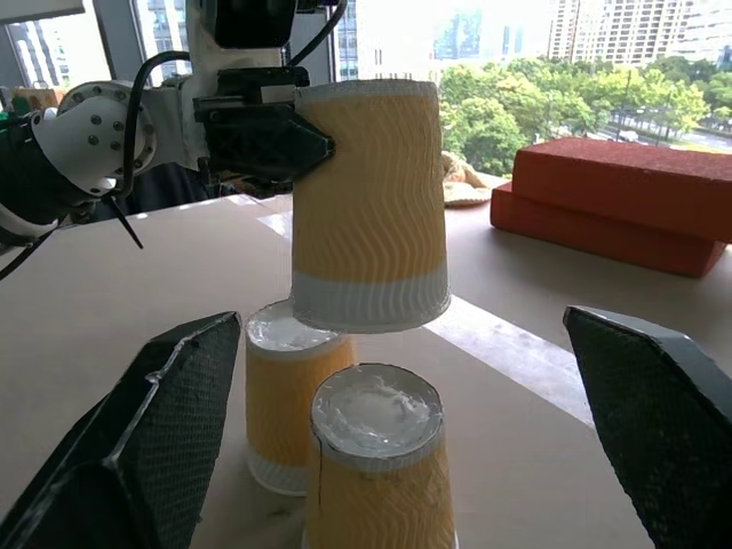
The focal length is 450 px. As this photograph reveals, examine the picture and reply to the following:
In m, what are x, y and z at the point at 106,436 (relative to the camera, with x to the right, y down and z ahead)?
(-0.033, 0.021, 0.058)

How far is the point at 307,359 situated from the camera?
0.203 metres

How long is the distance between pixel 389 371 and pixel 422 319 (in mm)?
25

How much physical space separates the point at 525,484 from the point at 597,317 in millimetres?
169

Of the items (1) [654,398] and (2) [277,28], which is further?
(2) [277,28]

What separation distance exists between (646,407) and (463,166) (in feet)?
2.263

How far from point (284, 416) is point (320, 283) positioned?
0.073 metres

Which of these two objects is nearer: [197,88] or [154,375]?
[154,375]

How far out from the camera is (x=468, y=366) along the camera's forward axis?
0.313 m

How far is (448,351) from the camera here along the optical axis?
0.329m

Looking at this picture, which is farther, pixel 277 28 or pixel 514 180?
pixel 514 180

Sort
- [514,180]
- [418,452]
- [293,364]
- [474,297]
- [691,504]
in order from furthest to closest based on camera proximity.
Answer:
[514,180]
[474,297]
[293,364]
[418,452]
[691,504]

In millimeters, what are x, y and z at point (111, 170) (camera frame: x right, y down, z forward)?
(-156, -65, 281)

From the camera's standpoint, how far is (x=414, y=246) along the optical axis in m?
0.176

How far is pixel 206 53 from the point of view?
0.217 m

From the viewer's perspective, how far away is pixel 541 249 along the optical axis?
1.568ft

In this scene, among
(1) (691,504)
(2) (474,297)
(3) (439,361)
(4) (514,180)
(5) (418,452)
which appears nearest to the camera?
(1) (691,504)

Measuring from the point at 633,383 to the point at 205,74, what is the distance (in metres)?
0.226

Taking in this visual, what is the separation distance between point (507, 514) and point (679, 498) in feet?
0.545

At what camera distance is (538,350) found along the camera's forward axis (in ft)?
1.053

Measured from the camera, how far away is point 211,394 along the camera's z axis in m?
0.083

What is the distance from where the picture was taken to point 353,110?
165mm

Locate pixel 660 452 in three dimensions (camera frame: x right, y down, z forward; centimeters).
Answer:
(4.6, 2.7, 6.9)
